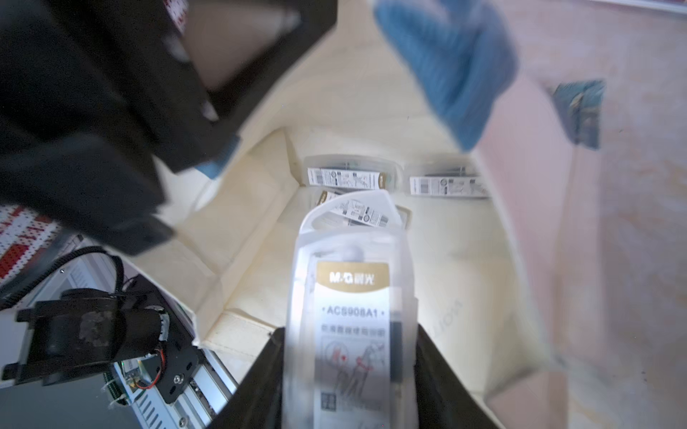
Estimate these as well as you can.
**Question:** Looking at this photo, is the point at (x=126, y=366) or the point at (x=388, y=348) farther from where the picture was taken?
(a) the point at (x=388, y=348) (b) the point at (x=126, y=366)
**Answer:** (b)

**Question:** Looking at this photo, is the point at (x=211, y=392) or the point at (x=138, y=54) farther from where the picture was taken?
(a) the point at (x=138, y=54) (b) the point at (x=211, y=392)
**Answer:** (b)

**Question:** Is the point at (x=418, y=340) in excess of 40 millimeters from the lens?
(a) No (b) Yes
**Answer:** (b)

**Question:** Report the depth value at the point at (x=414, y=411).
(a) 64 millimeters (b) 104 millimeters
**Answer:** (a)

